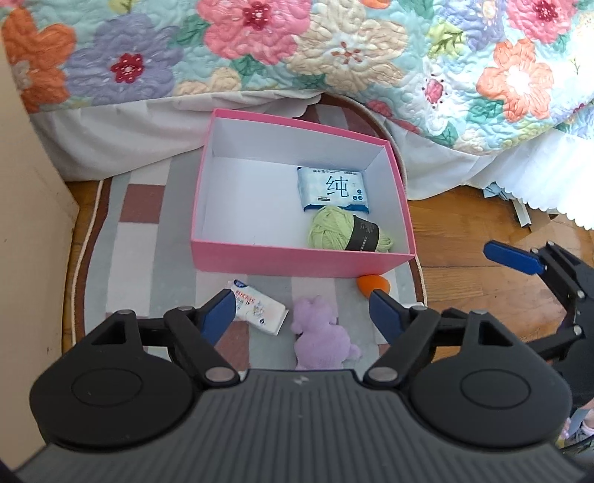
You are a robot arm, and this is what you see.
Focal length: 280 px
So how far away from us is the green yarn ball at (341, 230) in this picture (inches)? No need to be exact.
~15 in.
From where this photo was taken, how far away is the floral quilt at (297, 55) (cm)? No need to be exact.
~33 cm.
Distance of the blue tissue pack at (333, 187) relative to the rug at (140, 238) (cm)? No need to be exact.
~32 cm.
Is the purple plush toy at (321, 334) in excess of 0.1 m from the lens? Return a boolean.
True
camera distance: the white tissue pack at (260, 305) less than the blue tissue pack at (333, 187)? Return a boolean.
True
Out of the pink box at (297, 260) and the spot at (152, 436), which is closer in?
The spot at (152, 436).
